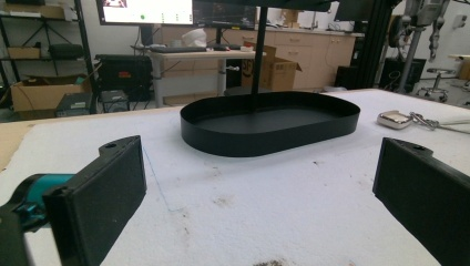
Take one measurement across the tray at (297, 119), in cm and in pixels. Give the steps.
Actual size ~ 25.2 cm
Edge pixels: (182, 131), (358, 116)
Apparent size = sqrt((358 - 182)**2 + (131 - 116)**2) = 177 px
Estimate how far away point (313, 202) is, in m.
0.213
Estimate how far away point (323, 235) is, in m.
0.178
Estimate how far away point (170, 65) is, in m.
2.409
